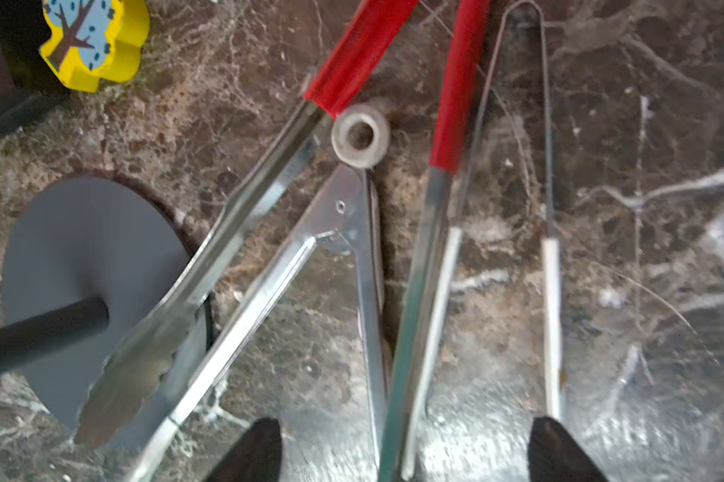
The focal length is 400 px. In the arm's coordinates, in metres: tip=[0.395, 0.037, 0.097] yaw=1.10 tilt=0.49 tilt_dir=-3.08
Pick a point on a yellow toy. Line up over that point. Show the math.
Yellow toy: at (94, 6)
Spot straight below the gripper: (452, 325)
Offset right in the picture ~ -0.168 m
Offset up in the picture ~ 0.134 m
Picture right, in the arm's axes = (cos(yaw), sin(yaw)) = (cos(1.10), sin(1.10)) = (0.454, 0.891)
Picture up, in the arm's axes = (-sin(yaw), cos(yaw)) = (-0.891, 0.454)
Move = offset right * picture right + offset up * picture up = -0.168 * (0.454, 0.891) + 0.134 * (-0.891, 0.454) = (-0.196, -0.089) m
Goal = tip + move = (0.395, 0.037) + (-0.196, -0.089) = (0.199, -0.052) m
Distance to move = sqrt((-0.196)**2 + (-0.089)**2) = 0.215 m
Already lined up (within 0.02 m)? 0.215 >= 0.02, so no
